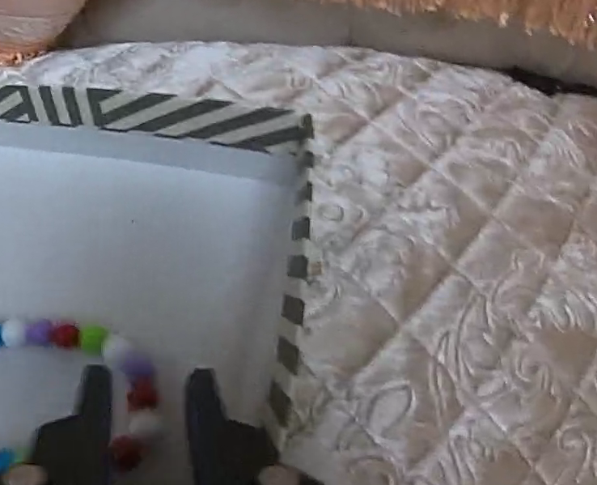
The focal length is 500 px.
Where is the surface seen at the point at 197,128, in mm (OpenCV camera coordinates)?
(-35, -41, 173)

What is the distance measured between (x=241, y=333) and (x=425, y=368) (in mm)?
62

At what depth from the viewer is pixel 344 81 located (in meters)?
0.24

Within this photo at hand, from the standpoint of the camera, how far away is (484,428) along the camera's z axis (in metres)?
0.15

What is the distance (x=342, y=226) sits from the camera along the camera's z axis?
0.608 feet

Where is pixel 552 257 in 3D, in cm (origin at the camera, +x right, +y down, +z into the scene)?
(10.9, 0.5, 18.9)

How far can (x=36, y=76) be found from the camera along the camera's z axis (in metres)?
0.23

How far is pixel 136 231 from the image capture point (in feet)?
0.56

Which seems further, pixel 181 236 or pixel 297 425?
pixel 181 236

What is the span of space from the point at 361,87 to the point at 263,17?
6.3cm

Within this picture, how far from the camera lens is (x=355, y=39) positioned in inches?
9.94

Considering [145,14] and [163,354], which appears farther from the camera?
[145,14]

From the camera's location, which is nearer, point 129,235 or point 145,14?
point 129,235

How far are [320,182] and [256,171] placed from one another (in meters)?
0.03

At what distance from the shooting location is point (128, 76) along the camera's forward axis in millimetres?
230

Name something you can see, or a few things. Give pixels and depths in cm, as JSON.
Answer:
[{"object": "quilt", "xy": [529, 317], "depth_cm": 17.2}]

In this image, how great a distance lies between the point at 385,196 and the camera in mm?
196

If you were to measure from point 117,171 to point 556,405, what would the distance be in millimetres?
188
